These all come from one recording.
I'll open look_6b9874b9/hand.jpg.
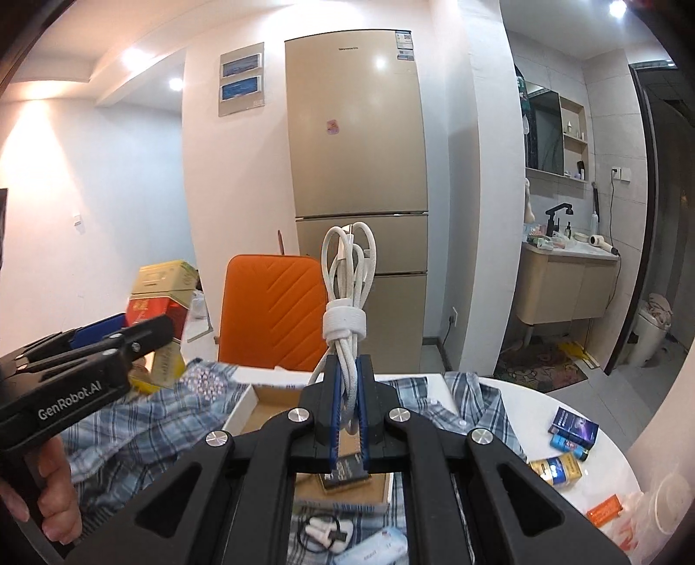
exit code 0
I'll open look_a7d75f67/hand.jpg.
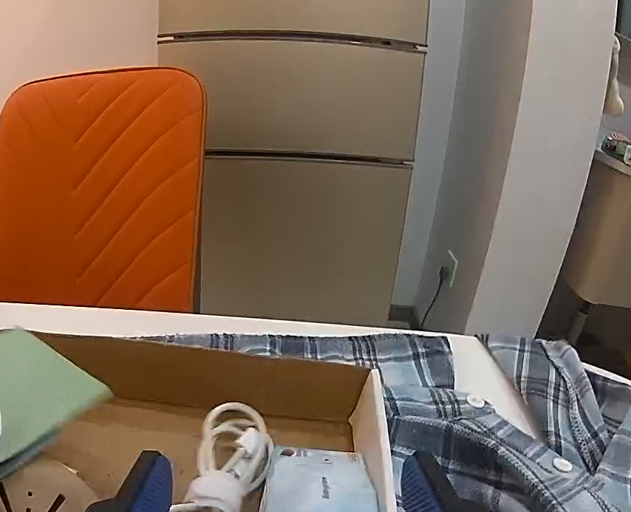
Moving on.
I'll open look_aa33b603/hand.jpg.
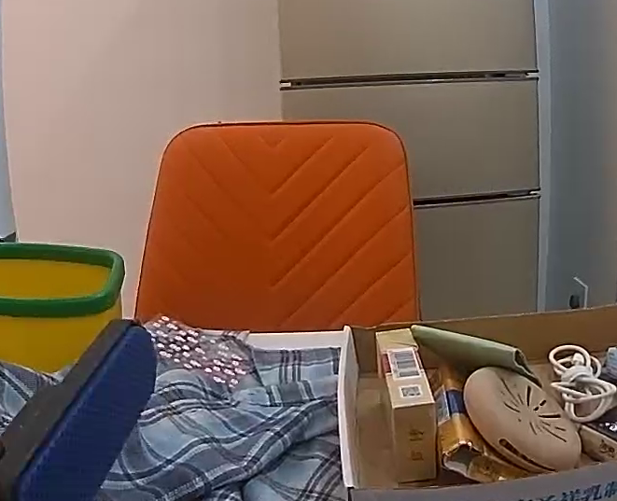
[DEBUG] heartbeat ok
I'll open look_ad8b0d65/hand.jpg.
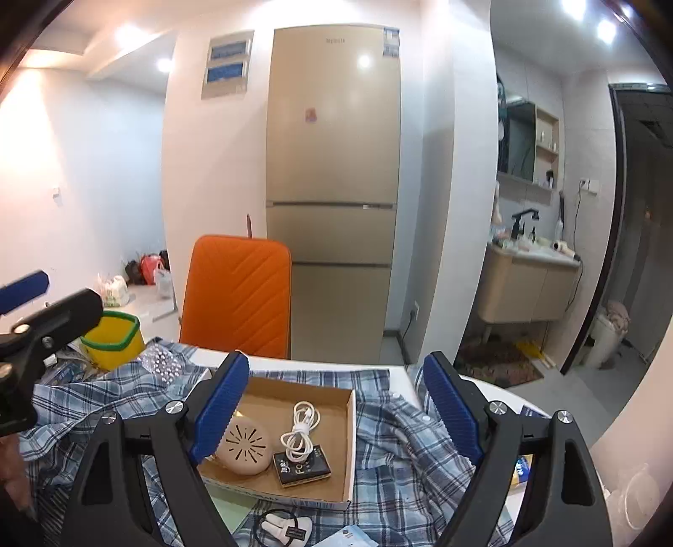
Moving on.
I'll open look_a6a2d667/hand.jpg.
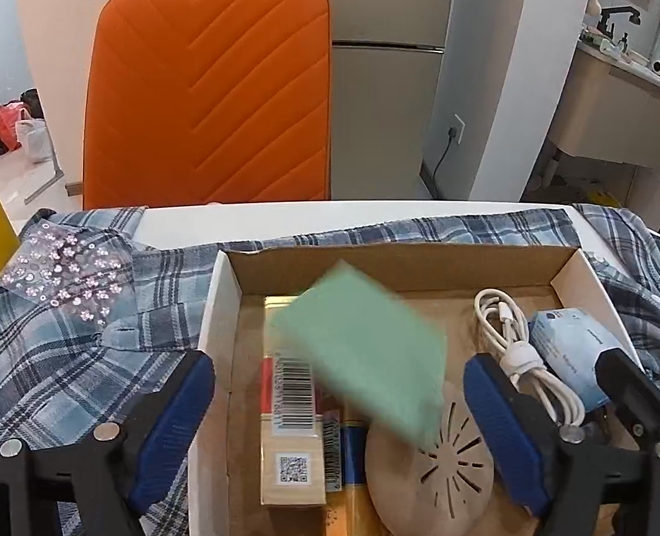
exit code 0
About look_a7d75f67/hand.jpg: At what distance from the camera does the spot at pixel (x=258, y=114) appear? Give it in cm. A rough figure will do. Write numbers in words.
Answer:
eighty-five centimetres
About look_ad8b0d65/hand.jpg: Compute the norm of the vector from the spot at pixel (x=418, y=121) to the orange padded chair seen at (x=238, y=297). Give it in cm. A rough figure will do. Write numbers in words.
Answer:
one hundred thirty-seven centimetres
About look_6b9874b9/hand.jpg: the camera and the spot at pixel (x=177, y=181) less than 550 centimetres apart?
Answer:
yes
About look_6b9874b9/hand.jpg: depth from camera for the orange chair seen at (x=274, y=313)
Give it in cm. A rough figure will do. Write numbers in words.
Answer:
seventy-one centimetres
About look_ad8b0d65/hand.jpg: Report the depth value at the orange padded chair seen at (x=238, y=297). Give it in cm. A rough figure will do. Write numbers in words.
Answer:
sixty-six centimetres
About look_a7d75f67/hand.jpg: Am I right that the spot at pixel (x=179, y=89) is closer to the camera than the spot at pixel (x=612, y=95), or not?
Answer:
yes
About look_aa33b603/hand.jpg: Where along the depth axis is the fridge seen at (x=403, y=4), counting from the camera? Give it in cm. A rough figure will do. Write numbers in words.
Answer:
one hundred one centimetres
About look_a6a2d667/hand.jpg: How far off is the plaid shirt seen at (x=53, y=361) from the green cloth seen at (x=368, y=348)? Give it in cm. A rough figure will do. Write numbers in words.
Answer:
seventeen centimetres
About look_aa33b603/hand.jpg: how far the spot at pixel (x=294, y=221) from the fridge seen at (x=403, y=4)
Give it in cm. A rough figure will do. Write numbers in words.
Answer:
fifty-five centimetres
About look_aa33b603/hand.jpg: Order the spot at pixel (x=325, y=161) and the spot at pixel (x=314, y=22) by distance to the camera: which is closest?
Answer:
the spot at pixel (x=325, y=161)
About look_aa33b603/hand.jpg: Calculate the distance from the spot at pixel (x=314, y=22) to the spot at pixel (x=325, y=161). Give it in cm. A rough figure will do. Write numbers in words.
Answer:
forty-five centimetres
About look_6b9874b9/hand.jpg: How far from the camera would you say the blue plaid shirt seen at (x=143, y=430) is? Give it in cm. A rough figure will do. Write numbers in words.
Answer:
twenty-six centimetres
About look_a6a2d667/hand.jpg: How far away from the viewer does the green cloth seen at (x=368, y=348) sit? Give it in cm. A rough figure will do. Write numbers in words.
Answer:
fourteen centimetres
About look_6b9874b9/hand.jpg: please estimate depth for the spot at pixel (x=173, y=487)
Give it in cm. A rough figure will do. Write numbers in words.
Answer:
four centimetres
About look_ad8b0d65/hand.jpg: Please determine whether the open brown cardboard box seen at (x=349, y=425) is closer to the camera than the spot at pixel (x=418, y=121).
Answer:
yes
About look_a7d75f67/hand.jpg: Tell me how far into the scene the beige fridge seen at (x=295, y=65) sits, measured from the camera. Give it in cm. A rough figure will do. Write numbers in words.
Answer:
eighty-one centimetres
